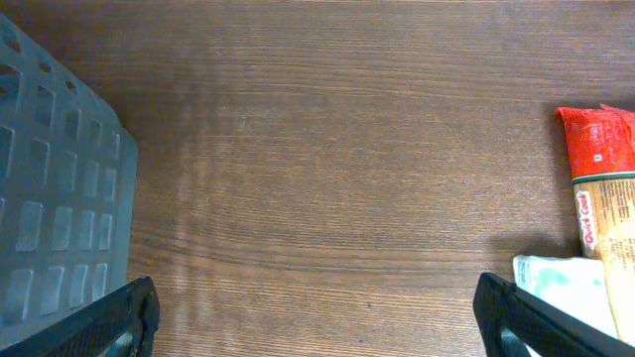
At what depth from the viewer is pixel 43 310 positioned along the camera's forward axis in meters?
0.19

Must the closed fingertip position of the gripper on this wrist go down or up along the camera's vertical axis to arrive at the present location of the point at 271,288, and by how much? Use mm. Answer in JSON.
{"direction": "down", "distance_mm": 60}

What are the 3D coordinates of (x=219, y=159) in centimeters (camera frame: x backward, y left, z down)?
(-30.6, 9.4, -1.9)

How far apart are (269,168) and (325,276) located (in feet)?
0.36

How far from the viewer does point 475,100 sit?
0.30 m

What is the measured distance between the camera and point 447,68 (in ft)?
1.02

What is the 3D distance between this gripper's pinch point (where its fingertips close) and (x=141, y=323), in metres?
0.05

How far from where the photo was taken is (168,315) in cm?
27.8

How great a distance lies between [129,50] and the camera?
34.1 cm

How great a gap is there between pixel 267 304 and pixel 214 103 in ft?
0.65

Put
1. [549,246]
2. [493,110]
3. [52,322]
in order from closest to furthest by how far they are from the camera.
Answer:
[52,322] < [549,246] < [493,110]

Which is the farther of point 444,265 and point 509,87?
point 509,87

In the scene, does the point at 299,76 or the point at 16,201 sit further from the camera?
the point at 299,76

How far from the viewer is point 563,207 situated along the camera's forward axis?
0.898 feet

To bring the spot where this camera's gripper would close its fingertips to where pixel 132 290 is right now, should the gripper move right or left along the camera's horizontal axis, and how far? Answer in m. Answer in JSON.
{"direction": "left", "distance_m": 0.049}

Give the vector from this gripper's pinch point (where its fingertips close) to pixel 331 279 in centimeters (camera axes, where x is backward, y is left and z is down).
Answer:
(-18.0, -1.2, 5.2)

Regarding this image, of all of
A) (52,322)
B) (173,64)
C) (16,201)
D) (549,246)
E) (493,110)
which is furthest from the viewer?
(173,64)

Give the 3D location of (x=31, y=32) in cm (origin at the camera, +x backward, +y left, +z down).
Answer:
(-35.4, 31.9, -16.3)

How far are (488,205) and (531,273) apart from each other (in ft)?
0.20

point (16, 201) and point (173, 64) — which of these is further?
point (173, 64)

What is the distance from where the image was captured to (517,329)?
7.3cm

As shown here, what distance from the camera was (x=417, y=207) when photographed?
0.928ft

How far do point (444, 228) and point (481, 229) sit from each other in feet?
0.10

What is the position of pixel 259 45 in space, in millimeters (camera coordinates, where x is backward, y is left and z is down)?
(-331, 61, -138)

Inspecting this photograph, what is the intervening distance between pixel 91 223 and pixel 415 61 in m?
0.31

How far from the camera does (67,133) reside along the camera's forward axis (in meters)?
0.21

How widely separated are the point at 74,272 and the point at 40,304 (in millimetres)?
32
